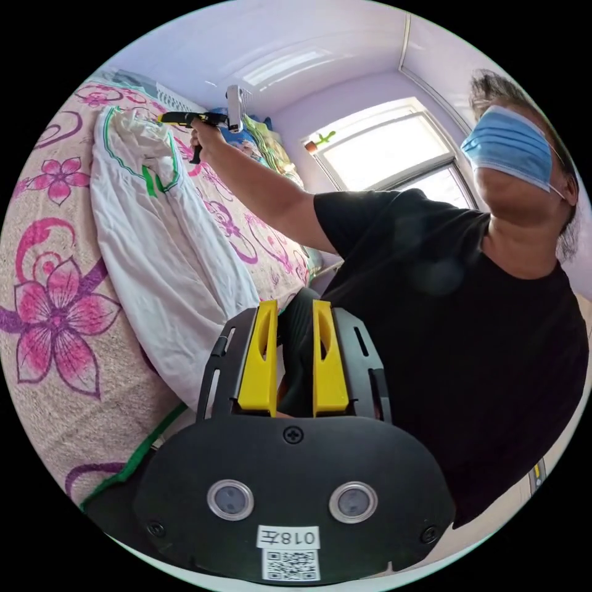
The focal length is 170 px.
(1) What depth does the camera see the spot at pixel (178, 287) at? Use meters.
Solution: 0.21 meters
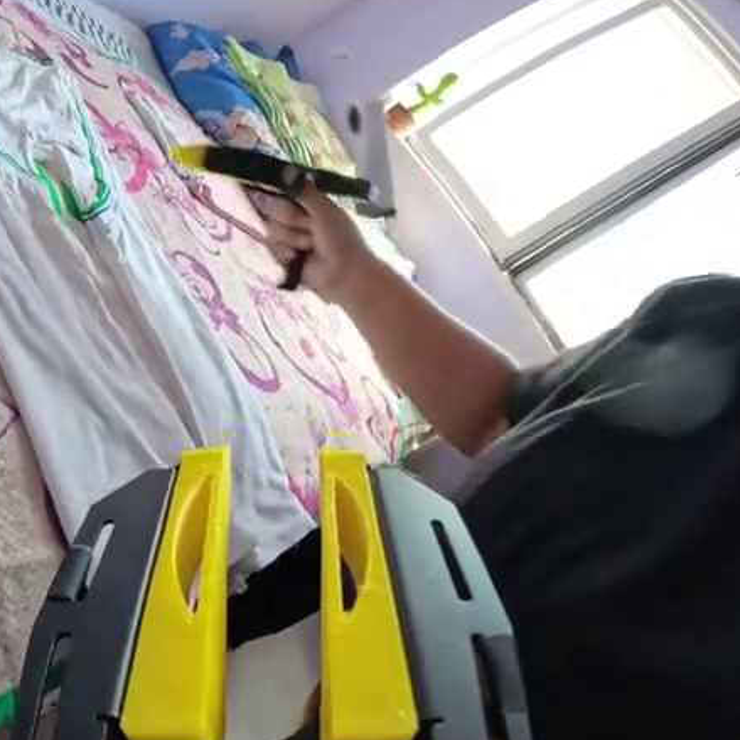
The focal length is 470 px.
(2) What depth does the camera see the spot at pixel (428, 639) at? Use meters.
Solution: 0.07 meters
